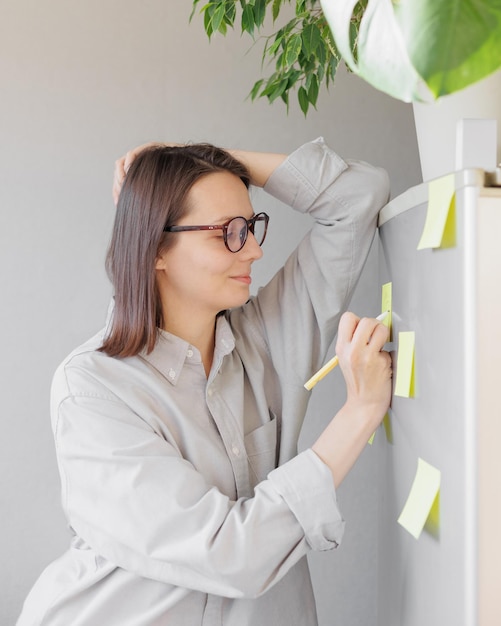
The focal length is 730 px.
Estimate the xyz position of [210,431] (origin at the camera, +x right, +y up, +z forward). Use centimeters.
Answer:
(-7, -22, 134)

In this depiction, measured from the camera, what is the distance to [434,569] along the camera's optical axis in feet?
3.03

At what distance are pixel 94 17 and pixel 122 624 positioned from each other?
5.30 feet

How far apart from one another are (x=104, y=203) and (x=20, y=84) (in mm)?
405

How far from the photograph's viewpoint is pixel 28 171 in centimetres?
208

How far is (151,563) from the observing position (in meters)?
1.16

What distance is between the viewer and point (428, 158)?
3.76 ft

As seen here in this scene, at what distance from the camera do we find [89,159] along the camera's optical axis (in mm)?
2096

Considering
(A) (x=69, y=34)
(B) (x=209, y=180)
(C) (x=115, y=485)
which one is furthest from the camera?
(A) (x=69, y=34)

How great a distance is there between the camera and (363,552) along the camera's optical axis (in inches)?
86.0

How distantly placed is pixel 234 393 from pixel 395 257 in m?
0.42

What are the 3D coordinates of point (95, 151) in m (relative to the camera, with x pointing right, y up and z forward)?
(-0.44, 0.46, 2.10)

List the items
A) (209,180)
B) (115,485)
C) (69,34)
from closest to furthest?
1. (115,485)
2. (209,180)
3. (69,34)

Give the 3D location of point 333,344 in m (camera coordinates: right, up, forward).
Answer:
(0.24, -0.09, 2.14)

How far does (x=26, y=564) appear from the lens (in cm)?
209

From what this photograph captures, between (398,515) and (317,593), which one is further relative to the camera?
(317,593)

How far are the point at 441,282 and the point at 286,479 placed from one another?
0.44 meters

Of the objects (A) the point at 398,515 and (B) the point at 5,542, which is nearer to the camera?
(A) the point at 398,515

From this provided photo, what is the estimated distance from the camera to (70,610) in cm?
130

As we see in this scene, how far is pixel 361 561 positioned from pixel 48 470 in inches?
37.7

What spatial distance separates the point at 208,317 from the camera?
140 centimetres

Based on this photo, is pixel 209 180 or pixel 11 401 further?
pixel 11 401

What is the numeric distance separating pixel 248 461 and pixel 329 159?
1.96 feet
